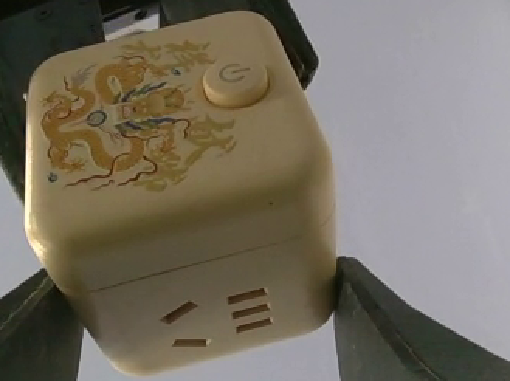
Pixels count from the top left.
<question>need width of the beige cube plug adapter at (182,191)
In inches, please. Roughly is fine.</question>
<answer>2in</answer>
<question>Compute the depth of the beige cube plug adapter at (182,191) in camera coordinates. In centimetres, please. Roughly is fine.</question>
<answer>10cm</answer>
